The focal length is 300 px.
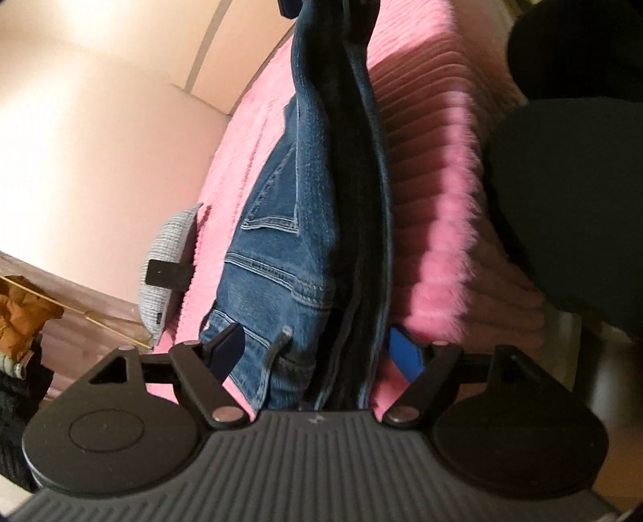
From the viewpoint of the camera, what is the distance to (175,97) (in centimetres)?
136.3

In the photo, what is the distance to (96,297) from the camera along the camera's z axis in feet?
3.596

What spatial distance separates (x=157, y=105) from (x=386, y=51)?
61.80 inches

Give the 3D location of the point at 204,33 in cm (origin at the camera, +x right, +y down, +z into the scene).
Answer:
(-54.3, -105.6, 100.7)

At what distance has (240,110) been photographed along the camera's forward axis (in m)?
1.215

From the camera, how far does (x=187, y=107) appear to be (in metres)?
1.404

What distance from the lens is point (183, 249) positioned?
0.795 metres

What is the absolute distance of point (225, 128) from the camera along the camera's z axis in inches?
60.41

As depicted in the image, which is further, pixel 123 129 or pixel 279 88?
pixel 123 129

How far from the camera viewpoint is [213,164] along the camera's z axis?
135.3cm

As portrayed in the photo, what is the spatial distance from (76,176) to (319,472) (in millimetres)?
1577

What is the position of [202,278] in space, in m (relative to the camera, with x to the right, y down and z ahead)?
(-0.260, 0.040, 0.621)

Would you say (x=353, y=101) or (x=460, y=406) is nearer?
(x=460, y=406)

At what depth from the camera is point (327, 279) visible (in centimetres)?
12.8

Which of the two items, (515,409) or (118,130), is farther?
(118,130)

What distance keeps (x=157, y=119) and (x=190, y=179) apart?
41.3 cm

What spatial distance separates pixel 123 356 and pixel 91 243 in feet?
4.590

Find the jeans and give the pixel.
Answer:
(281, 261)
